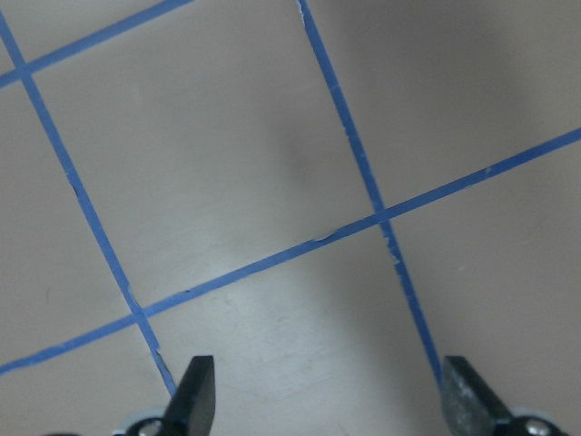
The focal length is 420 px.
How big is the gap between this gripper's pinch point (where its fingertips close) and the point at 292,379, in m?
0.303

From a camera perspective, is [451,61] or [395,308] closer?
[451,61]

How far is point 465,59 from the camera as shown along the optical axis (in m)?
0.397

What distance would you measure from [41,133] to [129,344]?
227 mm

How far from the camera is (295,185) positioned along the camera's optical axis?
0.413 meters

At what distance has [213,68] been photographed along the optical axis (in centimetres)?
39.7

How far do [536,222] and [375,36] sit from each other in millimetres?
241

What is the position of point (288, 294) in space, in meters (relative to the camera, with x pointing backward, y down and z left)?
(-0.428, 0.076, 0.005)

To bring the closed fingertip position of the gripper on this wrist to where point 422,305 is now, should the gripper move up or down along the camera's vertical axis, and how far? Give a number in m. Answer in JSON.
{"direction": "down", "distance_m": 0.031}

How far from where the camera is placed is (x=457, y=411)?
133 mm

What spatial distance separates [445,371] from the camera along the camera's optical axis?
143 millimetres

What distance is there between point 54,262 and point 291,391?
0.905 ft

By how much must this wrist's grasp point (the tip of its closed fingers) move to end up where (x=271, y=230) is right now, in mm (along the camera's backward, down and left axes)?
(-258, -47, 33)

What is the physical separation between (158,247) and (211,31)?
213mm

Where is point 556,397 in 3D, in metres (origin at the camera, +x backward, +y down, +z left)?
(-0.447, 0.190, -0.282)

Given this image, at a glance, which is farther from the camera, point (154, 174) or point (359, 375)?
point (359, 375)

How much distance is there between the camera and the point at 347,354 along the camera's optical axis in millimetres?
438

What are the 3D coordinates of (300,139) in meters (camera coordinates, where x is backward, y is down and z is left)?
(-0.407, -0.077, -0.007)

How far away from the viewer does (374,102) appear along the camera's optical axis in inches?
15.84

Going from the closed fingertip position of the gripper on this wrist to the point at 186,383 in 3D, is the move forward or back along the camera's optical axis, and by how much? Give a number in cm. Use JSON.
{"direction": "back", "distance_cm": 3.2}

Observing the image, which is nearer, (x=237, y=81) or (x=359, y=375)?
(x=237, y=81)

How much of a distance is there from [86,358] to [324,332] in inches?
9.77

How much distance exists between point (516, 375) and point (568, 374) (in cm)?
5.5

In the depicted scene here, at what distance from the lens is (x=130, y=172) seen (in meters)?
0.410

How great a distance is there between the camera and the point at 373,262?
425 millimetres
